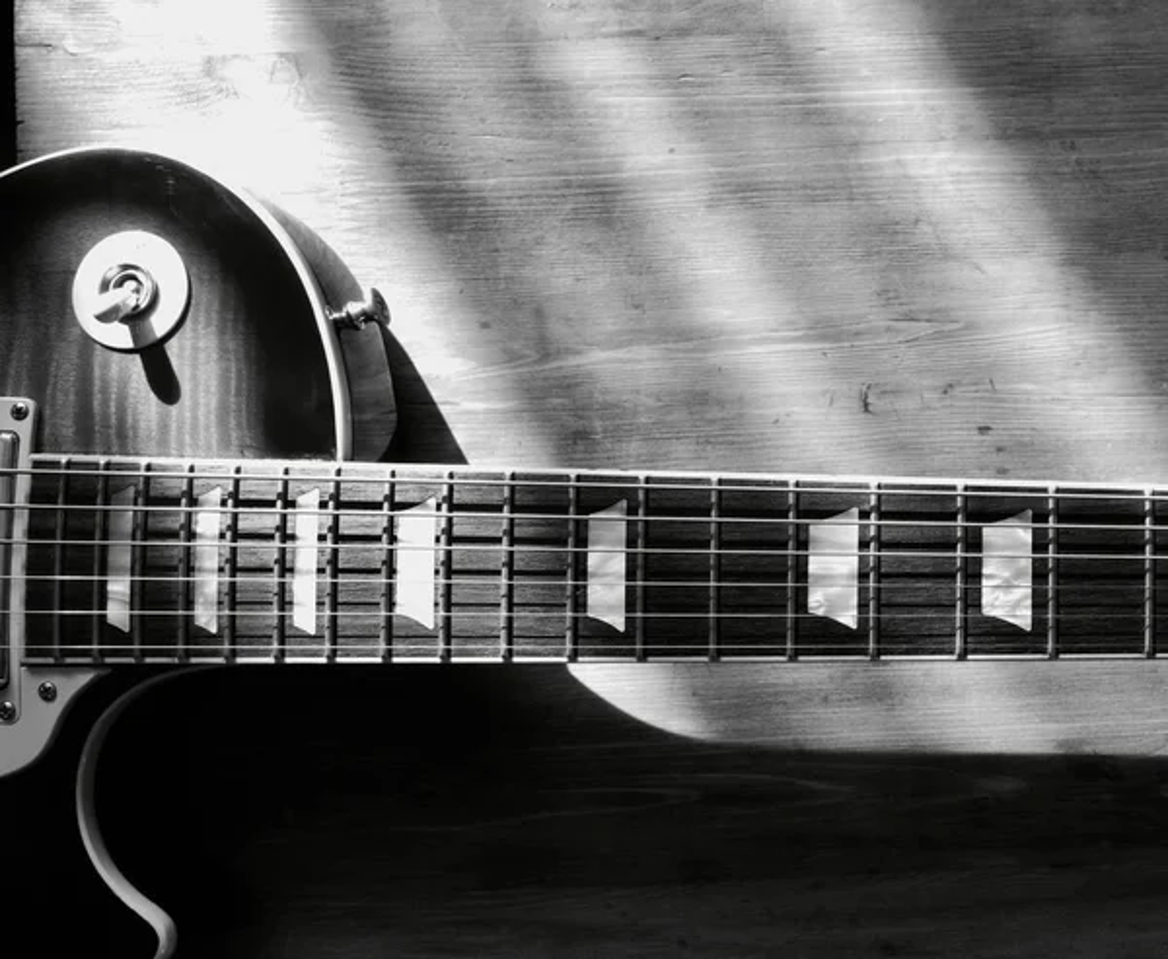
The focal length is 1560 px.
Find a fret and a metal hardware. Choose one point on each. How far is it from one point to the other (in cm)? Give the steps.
Fret: at (59, 559), depth ≈ 42.4 cm
Metal hardware: at (131, 290), depth ≈ 43.5 cm
Gap in the image plane ≈ 7.6 cm
Depth gap = 43.5 - 42.4 = 1.1 cm
Distance = √(gap in the image plane² + depth gap²) = √(7.6² + 1.1²) = 7.7 cm
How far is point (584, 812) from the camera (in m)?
0.49
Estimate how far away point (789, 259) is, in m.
0.50
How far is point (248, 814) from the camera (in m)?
0.48
